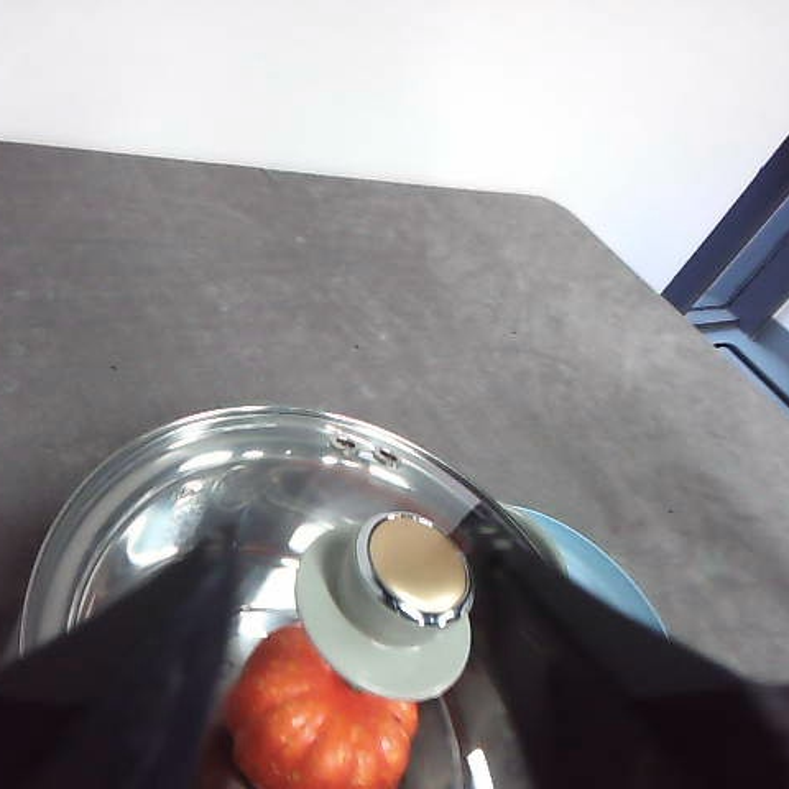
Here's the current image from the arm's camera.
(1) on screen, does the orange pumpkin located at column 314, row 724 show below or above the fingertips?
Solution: Below.
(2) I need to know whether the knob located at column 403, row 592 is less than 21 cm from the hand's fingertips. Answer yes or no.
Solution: Yes.
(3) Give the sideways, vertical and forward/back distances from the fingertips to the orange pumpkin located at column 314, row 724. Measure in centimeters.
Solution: 1.7 cm to the left; 15.4 cm down; 11.7 cm forward.
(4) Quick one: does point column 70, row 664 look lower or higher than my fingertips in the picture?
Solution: Lower.
